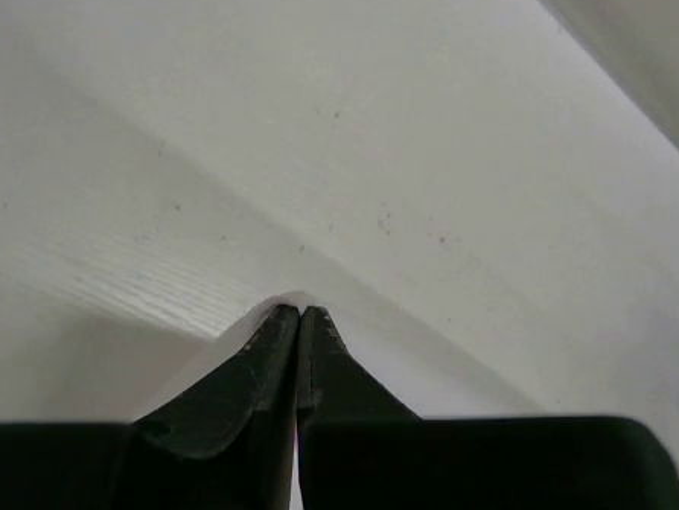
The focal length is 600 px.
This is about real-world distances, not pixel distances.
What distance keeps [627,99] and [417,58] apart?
22.5 cm

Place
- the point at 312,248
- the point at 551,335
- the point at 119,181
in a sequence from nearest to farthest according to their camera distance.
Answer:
1. the point at 119,181
2. the point at 312,248
3. the point at 551,335

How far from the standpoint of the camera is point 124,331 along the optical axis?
0.227 meters

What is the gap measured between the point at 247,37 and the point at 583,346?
11.45 inches

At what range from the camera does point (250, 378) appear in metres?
0.095

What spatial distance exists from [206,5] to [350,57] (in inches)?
3.16

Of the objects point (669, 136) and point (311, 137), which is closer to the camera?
point (311, 137)

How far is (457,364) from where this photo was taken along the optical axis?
1.081ft

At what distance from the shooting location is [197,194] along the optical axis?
250 mm

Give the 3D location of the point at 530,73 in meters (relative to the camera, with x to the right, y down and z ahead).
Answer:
(0.127, -0.120, 0.397)

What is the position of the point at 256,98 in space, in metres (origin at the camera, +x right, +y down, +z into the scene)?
(-0.038, -0.072, 0.272)

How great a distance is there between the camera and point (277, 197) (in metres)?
0.273

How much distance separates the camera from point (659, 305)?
46.5 cm

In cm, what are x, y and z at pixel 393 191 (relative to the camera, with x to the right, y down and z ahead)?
(2.8, -3.4, 31.5)

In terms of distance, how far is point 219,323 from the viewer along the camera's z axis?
0.250m

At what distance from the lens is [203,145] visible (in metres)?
0.254

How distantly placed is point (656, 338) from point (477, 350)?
200mm

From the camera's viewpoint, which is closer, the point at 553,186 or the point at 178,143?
the point at 178,143

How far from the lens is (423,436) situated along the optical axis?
3.4cm

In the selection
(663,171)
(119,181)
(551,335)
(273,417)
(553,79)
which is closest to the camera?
(273,417)

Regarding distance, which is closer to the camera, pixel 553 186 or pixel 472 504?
pixel 472 504

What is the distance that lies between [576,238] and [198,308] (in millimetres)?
275

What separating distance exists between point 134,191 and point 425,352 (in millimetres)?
171
